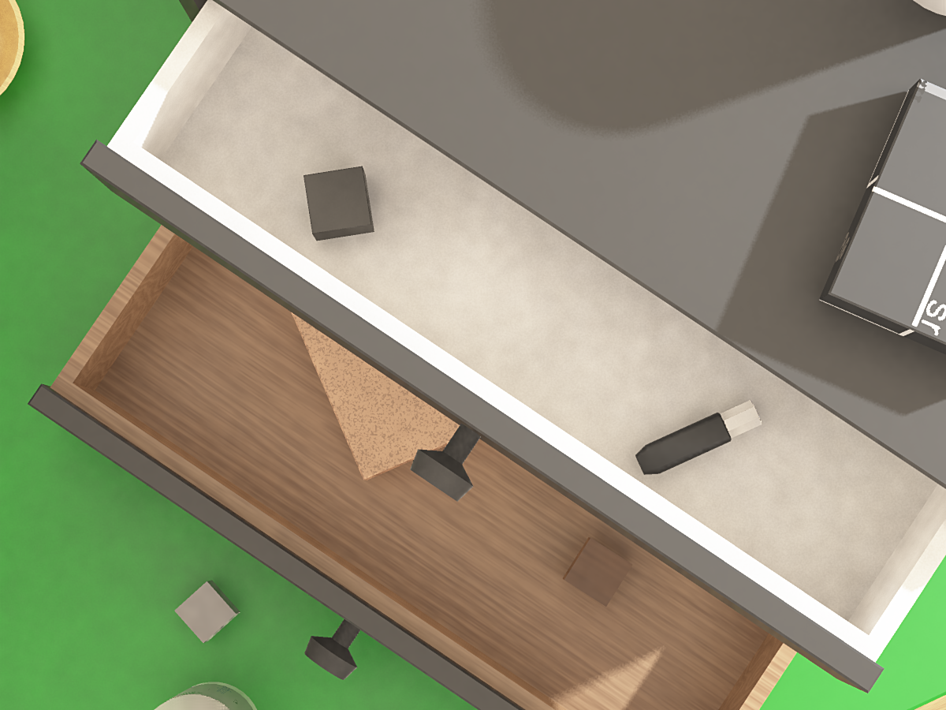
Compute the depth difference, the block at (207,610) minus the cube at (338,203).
Approximately 203mm.
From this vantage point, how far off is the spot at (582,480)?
It's about 923mm away.
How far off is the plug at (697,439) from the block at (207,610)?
Around 320mm, point to point.
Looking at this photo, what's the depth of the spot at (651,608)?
That's 1195mm.
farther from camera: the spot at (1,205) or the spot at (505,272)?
Looks like the spot at (1,205).
